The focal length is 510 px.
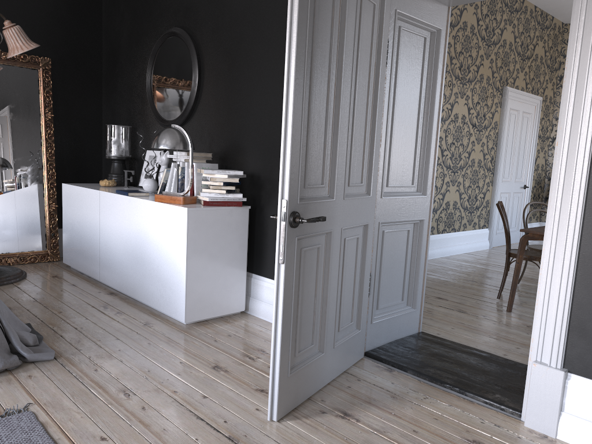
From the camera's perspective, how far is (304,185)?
247cm

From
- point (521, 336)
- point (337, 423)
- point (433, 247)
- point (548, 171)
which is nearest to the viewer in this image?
point (337, 423)

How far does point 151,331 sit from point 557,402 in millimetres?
2568

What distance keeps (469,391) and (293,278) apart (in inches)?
50.4

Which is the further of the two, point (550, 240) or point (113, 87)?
point (113, 87)

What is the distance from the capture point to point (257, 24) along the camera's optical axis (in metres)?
3.94

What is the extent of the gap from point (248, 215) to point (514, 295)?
2.50 m

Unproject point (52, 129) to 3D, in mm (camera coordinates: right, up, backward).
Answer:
(-2637, 1118, -5560)

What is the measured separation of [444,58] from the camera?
3592mm

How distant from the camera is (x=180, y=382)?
2865mm

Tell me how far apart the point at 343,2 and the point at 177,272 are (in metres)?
2.17

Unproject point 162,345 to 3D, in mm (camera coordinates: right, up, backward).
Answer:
(-885, -748, -3389)

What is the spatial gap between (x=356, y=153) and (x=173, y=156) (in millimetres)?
1893

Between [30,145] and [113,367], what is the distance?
11.3 ft

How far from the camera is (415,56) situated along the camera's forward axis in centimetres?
343

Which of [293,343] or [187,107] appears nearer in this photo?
[293,343]

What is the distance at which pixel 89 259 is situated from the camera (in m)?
4.90

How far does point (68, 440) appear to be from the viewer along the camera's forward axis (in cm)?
224

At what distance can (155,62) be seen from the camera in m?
5.01

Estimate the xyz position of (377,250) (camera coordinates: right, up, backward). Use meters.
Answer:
(0.54, -0.12, -3.36)

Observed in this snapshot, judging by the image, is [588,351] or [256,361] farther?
[256,361]

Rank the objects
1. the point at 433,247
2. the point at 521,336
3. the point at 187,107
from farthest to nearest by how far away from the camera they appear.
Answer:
1. the point at 433,247
2. the point at 187,107
3. the point at 521,336

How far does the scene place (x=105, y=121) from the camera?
5.97 m
